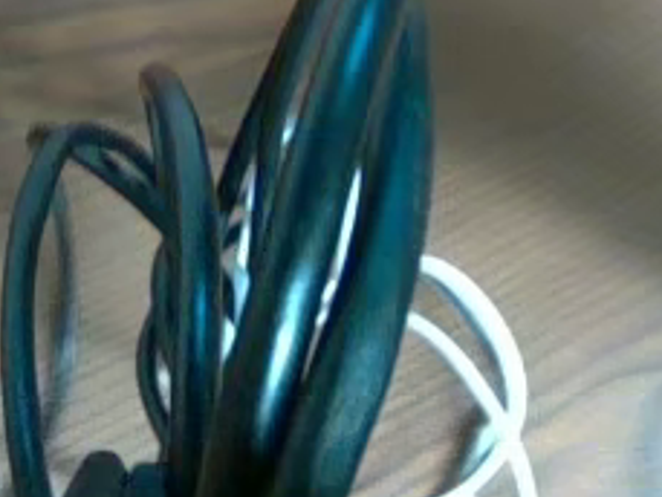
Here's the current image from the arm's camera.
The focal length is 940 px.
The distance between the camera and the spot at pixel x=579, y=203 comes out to 39.9 centimetres.
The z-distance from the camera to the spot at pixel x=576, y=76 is 41.1 centimetres.
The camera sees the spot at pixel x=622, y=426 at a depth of 38.9 centimetres.
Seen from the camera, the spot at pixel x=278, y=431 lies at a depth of 7.1 centimetres.
